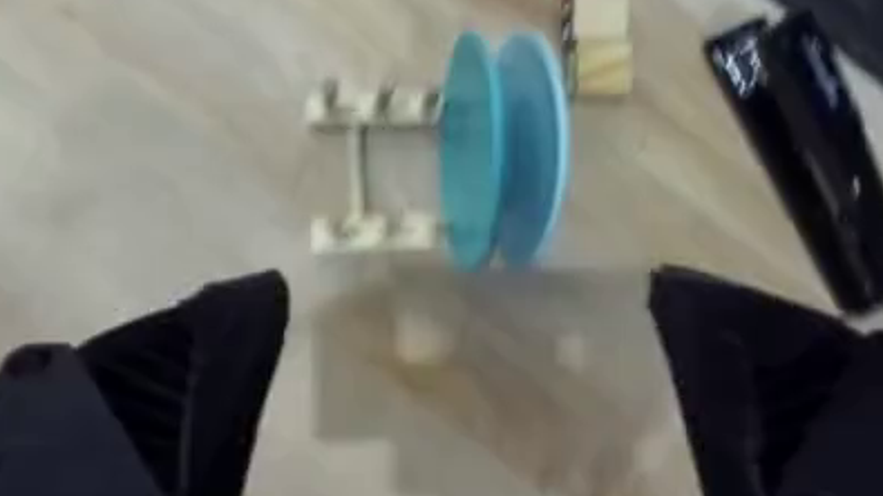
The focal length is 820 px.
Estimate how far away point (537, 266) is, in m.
0.45
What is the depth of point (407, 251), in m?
0.45
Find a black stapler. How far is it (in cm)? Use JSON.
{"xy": [774, 59], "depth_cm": 43.4}
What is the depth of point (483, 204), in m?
0.38
